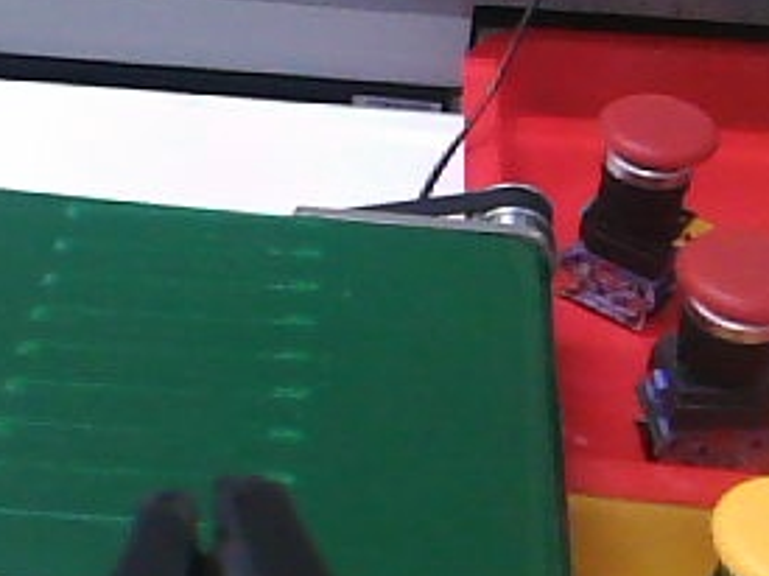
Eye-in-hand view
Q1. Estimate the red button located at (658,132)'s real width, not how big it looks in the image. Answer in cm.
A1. It's about 3.5 cm across.

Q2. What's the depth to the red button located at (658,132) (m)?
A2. 0.444 m from the camera.

